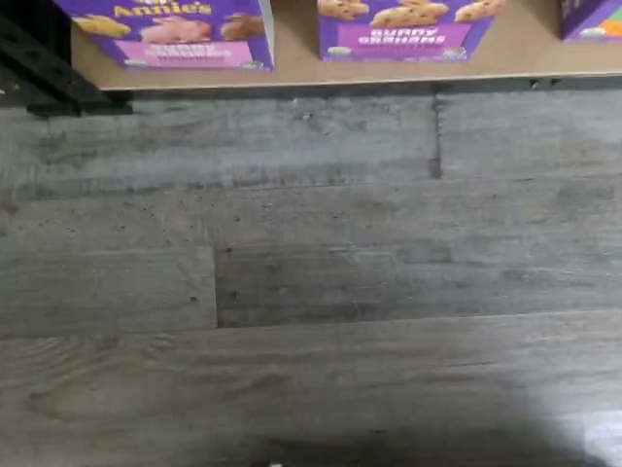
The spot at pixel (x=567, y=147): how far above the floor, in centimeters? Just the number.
0.0
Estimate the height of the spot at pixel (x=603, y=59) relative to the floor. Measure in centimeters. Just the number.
6.5
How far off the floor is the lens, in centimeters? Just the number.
60.7
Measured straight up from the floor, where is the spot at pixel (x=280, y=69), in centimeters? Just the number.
7.0
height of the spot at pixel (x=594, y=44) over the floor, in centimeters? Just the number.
6.9
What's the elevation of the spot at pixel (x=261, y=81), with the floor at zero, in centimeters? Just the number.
6.9
